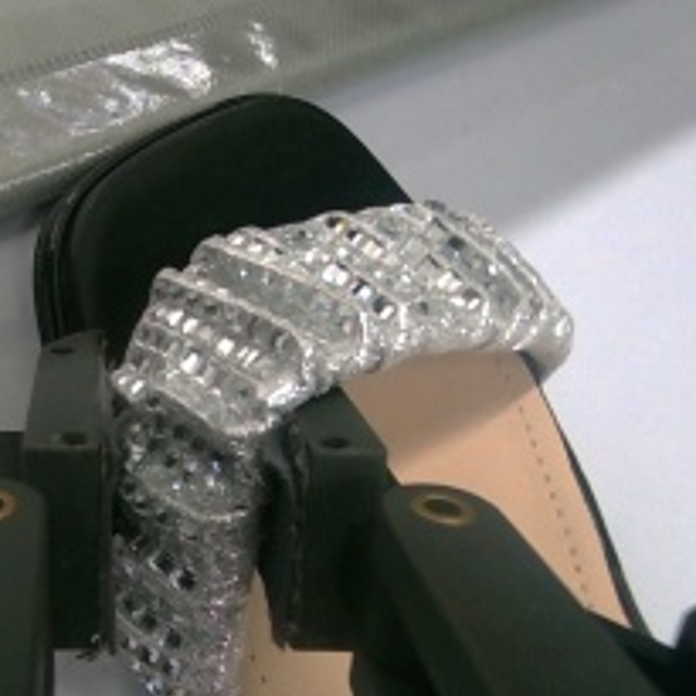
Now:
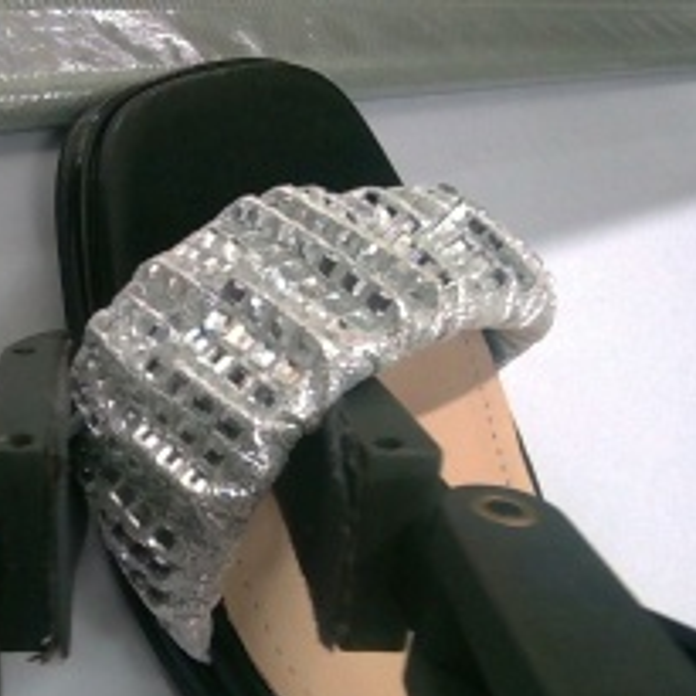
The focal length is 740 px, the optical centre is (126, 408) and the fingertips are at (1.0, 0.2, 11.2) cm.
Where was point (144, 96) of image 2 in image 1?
[118, 171]
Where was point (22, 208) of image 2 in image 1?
[10, 299]
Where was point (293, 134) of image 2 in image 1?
[274, 172]
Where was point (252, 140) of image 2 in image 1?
[224, 191]
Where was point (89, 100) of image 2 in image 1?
[79, 172]
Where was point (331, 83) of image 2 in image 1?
[318, 108]
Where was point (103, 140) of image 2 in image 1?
[74, 224]
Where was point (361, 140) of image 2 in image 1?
[355, 160]
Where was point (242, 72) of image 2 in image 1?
[222, 120]
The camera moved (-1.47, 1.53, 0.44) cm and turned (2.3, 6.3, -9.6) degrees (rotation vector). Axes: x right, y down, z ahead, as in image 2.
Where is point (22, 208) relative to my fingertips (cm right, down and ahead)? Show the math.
Same point in image 1: (10, 299)
Lens distortion: small
With the camera's turn undone = (10, 299) rotated by (-2.3, -6.3, 9.6) degrees = (-56, 302)
Parallax in y = 302 - 208 = 94 px
Pixels from centre = 302 - 408 = -106 px
Depth = (focal length × move down - pixels from centre × move ahead) / parallax = (740 × 1.53 - (-106) × 0.44) / 94 = (1132.2 - (-46.64)) / 94 = 1178.84 / 94 = 12.5 cm
Right of the camera = (x - centre x) × depth / focal length = (22 - 126) × 12.5 / 740 = -1.8 cm
Down from the camera = (y - centre y) × depth / focal length = (208 - 408) × 12.5 / 740 = -3.4 cm
From the fingertips = (right, down, depth) - fingertips = (-1.8, -3.4, 12.5) - (1.0, 0.2, 11.2) = (-2.8, -3.6, 1.3) cm
Between the fingers? no
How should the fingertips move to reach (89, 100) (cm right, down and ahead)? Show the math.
Same point in image 1: (79, 172)
Lens distortion: small
With the camera's turn undone = (79, 172) rotated by (-2.3, -6.3, 9.6) degrees = (36, 191)
Parallax in y = 191 - 100 = 91 px
Pixels from centre = 191 - 408 = -217 px
Depth = (focal length × move down - pixels from centre × move ahead) / parallax = (740 × 1.53 - (-217) × 0.44) / 91 = (1132.2 - (-95.48)) / 91 = 1227.68 / 91 = 13.5 cm
Right of the camera = (x - centre x) × depth / focal length = (89 - 126) × 13.5 / 740 = -0.7 cm
Down from the camera = (y - centre y) × depth / focal length = (100 - 408) × 13.5 / 740 = -5.6 cm
From the fingertips = (right, down, depth) - fingertips = (-0.7, -5.6, 13.5) - (1.0, 0.2, 11.2) = (-1.7, -5.8, 2.3) cm
Between the fingers? no
